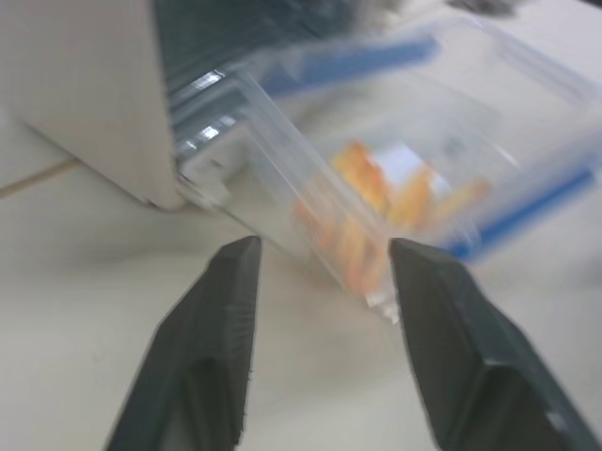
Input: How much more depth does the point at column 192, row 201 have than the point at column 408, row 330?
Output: The point at column 192, row 201 is 15.9 cm farther back.
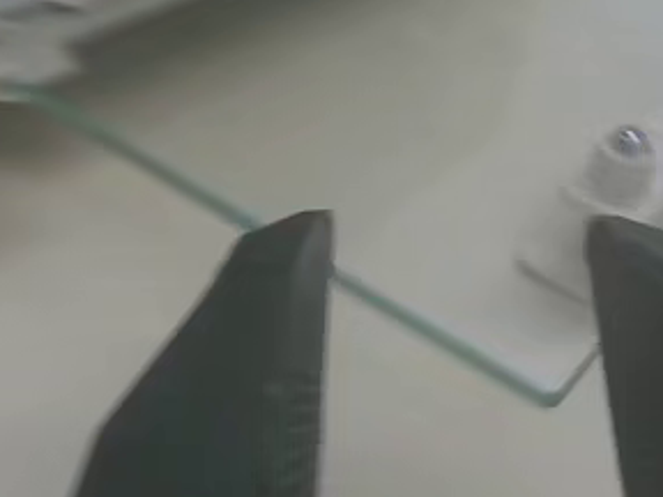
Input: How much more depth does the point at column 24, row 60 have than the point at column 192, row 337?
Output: The point at column 24, row 60 is 12.5 cm farther back.
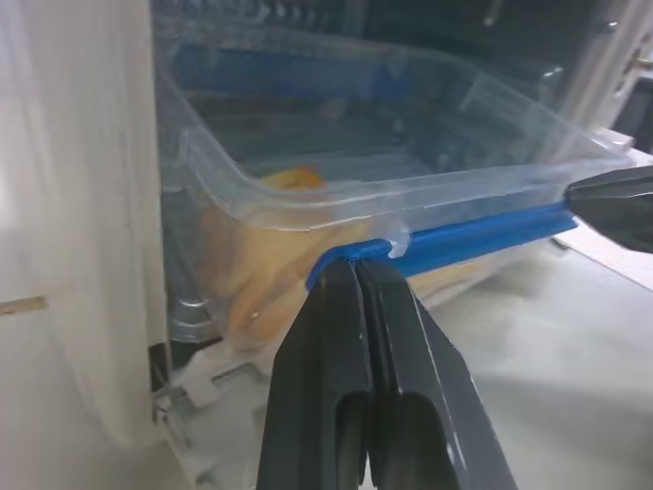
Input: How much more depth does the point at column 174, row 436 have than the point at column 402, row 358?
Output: The point at column 174, row 436 is 7.7 cm farther back.
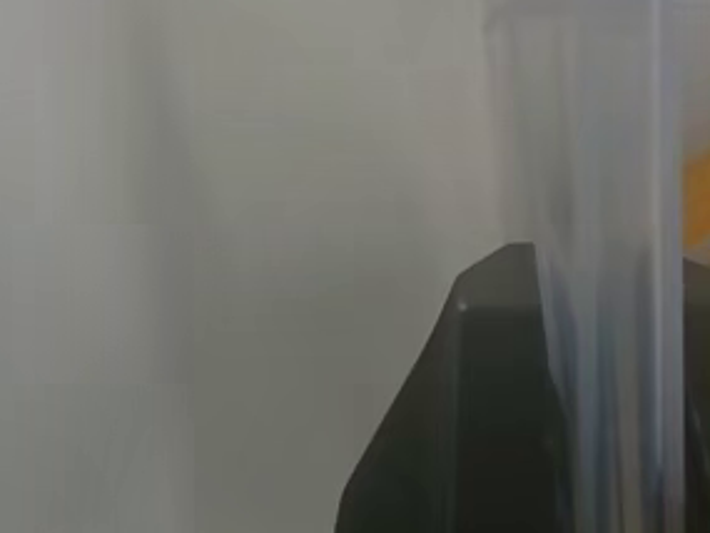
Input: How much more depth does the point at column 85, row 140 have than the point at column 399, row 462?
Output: The point at column 85, row 140 is 6.9 cm farther back.
